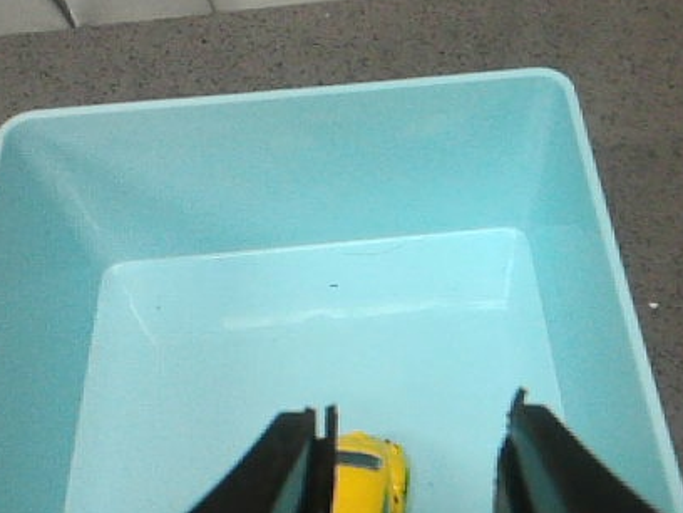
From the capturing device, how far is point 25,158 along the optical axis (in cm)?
35.8

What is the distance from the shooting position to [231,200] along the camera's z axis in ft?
1.30

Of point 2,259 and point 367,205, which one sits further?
point 367,205

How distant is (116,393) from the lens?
390mm

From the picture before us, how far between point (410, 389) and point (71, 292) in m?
0.16

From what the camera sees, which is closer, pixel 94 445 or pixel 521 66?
pixel 94 445

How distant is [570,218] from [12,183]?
230 millimetres

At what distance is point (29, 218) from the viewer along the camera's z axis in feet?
1.16

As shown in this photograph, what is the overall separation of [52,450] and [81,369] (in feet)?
0.14

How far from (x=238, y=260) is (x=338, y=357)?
0.257ft

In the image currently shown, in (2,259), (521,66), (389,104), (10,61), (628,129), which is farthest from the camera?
(10,61)

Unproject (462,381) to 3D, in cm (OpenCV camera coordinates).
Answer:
(5.6, 5.8, 37.6)

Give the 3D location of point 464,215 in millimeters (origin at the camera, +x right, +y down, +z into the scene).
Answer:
(62, -21, 413)

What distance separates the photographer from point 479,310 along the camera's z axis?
0.40 meters

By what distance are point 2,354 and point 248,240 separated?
13.6 centimetres

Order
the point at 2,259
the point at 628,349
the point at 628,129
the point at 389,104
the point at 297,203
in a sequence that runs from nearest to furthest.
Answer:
the point at 628,349
the point at 2,259
the point at 389,104
the point at 297,203
the point at 628,129

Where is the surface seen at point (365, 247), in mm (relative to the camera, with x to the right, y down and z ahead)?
(13, -5, 423)

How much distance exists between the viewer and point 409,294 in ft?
1.33

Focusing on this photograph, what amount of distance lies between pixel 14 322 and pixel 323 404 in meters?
0.13

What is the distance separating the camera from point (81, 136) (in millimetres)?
361

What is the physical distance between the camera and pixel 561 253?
0.36 meters

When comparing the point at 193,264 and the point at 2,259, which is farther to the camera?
the point at 193,264

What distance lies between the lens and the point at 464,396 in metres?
0.37
